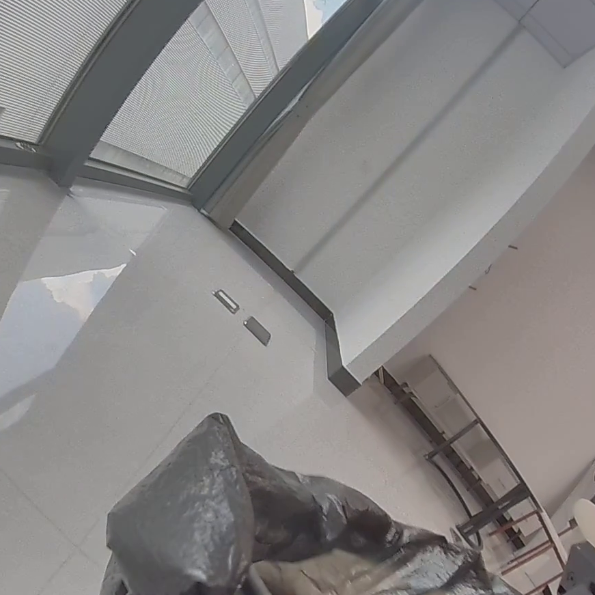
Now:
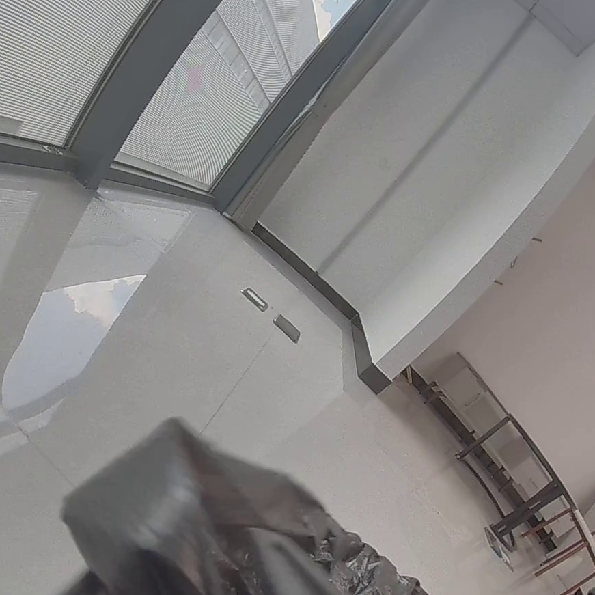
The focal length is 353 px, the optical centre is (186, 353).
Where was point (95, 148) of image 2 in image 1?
[69, 145]
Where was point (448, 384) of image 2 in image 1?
[419, 385]
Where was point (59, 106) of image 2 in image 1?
[36, 97]
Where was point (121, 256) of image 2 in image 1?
[93, 254]
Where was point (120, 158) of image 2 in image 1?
[96, 154]
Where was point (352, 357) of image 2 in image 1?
[324, 359]
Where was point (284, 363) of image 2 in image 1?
[254, 366]
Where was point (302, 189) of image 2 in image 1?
[282, 188]
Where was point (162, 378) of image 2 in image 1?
[127, 380]
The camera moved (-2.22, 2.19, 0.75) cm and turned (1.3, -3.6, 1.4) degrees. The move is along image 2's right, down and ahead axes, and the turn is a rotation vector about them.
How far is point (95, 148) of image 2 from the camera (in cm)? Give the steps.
In image 1: (69, 145)
Lens distortion: too large to triangulate
Estimated depth ≈ 105.9 cm
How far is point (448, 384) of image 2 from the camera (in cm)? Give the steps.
In image 1: (419, 385)
Lens distortion: too large to triangulate
Estimated depth ≈ 221.0 cm
